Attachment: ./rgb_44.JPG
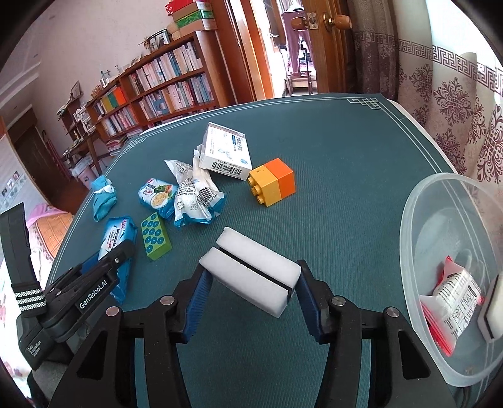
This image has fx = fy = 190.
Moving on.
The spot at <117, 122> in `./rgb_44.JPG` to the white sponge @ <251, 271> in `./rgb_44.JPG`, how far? 2154 millimeters
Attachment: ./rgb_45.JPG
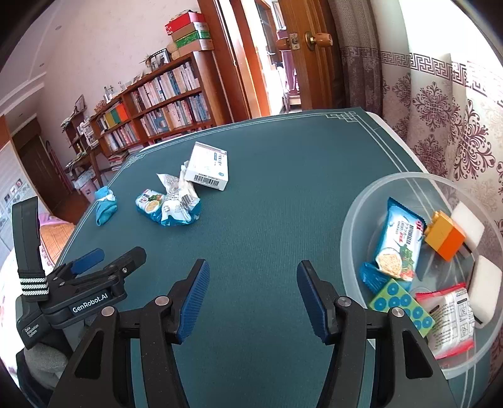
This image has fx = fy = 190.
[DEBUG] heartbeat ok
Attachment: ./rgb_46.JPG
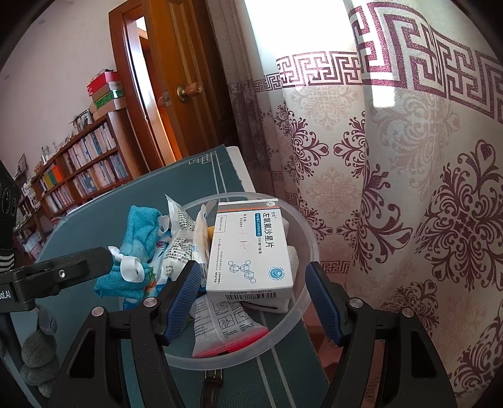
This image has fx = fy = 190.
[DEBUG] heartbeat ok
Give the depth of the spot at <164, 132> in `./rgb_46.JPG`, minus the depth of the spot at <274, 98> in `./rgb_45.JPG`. -1070 millimeters
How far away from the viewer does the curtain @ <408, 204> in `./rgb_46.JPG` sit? 88 millimeters
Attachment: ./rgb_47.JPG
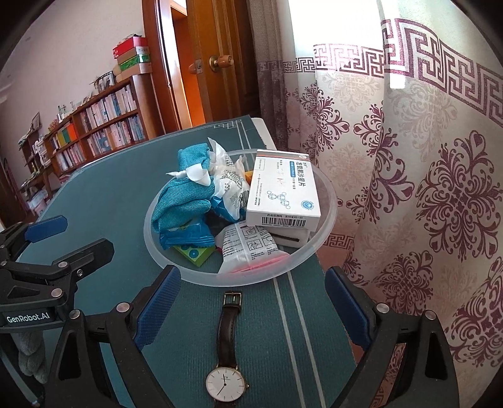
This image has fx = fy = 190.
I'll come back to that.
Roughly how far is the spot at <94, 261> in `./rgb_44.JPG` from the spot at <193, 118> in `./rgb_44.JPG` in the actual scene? 423 millimeters
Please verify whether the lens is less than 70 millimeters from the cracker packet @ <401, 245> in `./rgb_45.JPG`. No
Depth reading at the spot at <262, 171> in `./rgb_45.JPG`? 302 millimeters
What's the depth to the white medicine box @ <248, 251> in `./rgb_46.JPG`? 151 millimeters
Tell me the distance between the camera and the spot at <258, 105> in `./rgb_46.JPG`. 677 millimeters
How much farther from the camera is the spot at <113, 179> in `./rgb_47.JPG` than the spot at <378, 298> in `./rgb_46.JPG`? 246 millimeters
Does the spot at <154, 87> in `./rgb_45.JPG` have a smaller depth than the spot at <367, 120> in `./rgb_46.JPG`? No
